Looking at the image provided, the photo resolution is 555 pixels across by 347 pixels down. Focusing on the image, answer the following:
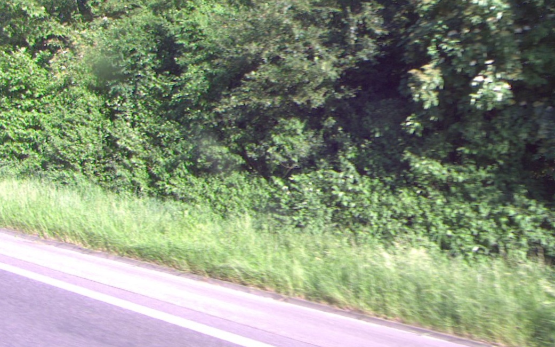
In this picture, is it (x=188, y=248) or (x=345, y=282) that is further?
(x=188, y=248)

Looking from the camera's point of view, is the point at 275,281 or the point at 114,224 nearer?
the point at 275,281

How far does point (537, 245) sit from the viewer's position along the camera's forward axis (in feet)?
36.3

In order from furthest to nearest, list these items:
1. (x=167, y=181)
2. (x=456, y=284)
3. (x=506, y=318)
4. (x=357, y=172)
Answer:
(x=167, y=181) > (x=357, y=172) > (x=456, y=284) > (x=506, y=318)

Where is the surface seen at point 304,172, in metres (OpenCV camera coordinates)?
(0.75, -0.02, 14.37)

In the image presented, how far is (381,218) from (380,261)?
9.43ft

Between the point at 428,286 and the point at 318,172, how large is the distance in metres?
5.72

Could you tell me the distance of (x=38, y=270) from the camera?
9.39 m

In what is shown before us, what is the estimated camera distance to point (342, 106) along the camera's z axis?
14.1 metres

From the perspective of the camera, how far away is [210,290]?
9527 mm

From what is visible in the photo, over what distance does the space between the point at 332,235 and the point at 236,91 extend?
14.9 feet

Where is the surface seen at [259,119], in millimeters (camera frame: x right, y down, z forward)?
(-469, -1469, 15294)

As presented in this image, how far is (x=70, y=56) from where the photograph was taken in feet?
76.3

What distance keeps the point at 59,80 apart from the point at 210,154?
10.1m

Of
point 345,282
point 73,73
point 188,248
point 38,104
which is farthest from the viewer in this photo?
point 38,104

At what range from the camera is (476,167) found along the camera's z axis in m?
11.2

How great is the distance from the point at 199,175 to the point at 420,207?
8561 millimetres

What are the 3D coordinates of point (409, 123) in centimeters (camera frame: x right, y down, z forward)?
(334, -121, 1313)

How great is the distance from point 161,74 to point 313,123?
6.96 m

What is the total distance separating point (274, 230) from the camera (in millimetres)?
13874

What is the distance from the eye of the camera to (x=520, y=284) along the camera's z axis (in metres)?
8.83

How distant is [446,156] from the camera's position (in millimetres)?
11699

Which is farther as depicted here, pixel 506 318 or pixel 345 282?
pixel 345 282
